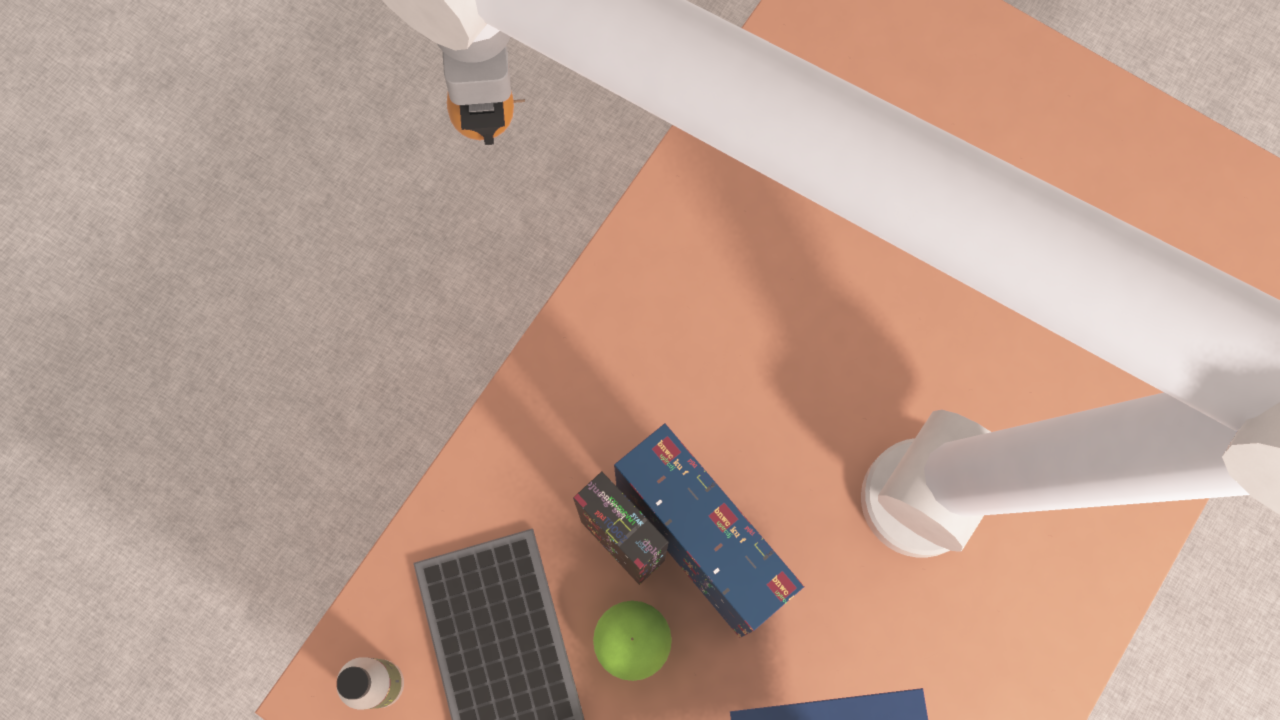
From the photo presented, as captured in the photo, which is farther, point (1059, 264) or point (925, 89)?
point (925, 89)

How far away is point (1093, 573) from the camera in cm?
135.0

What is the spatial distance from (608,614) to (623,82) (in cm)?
64.5

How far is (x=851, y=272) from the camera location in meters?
1.433

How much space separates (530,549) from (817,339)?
39.0 cm

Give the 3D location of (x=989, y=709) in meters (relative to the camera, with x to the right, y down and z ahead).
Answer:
(0.360, 0.360, 1.315)

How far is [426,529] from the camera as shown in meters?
1.360

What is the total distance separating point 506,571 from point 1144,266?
0.812 m

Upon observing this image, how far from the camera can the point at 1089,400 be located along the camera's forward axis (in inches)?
54.98

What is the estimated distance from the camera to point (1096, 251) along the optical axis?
0.694 m

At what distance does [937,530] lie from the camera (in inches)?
47.64

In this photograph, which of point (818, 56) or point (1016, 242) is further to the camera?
point (818, 56)

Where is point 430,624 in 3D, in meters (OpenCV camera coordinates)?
(-0.217, 0.274, 1.322)

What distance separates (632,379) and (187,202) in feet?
3.487

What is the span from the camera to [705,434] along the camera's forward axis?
1387mm

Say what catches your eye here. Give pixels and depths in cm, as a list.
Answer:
- bottle (369, 683): 119.5 cm

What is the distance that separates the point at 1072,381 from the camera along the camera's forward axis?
140.2 centimetres

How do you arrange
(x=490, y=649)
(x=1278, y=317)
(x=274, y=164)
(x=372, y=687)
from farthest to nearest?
(x=274, y=164) → (x=490, y=649) → (x=372, y=687) → (x=1278, y=317)
